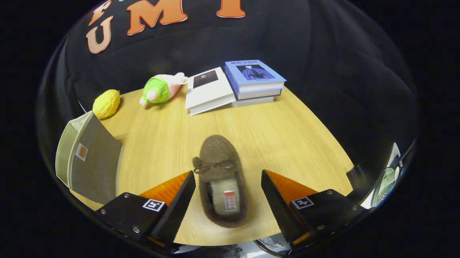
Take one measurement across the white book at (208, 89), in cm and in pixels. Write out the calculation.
Physical size: about 16.3 cm
Edges: (185, 98), (229, 83)
Apparent size = sqrt((229 - 185)^2 + (98 - 83)^2) = 46 px
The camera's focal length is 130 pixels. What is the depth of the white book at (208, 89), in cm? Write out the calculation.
Distance = focal length * physical size / apparent size = 130 * 16.3 / 46 = 46.1 cm
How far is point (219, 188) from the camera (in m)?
0.191
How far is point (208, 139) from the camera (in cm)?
27.0
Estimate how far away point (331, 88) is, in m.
0.617
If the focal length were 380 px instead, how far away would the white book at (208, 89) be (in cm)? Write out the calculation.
Distance = focal length * physical size / apparent size = 380 * 16.3 / 46 = 134.7 cm
